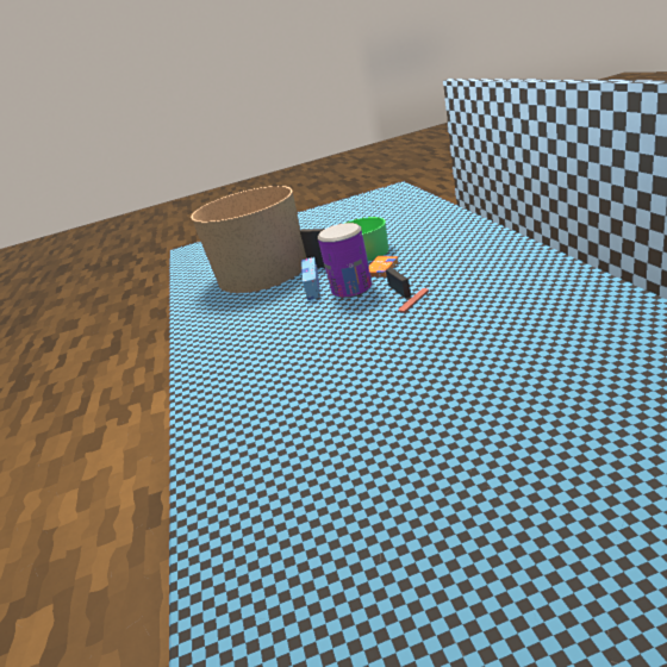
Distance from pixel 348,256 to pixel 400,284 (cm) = 9.7
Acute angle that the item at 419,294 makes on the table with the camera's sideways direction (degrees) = 52
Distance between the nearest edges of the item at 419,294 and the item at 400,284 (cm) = 0.9
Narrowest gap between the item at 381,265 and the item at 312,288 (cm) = 8.5
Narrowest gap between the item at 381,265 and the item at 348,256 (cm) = 1.3
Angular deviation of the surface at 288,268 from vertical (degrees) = 3
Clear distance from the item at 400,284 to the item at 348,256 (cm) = 2.9
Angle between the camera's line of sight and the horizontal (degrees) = 28
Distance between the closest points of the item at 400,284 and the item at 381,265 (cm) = 4.0
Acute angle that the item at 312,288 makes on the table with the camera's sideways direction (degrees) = 87
